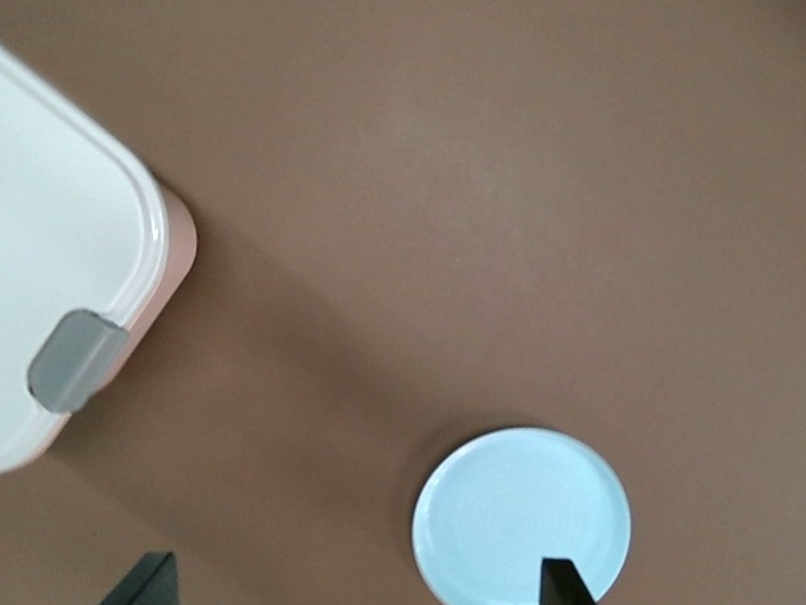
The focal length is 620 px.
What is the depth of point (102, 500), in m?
0.549
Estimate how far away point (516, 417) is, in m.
0.528
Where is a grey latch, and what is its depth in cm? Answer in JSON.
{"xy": [71, 363], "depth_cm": 36.2}
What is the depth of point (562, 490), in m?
0.532
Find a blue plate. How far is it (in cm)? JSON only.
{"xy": [524, 524], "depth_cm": 53.9}
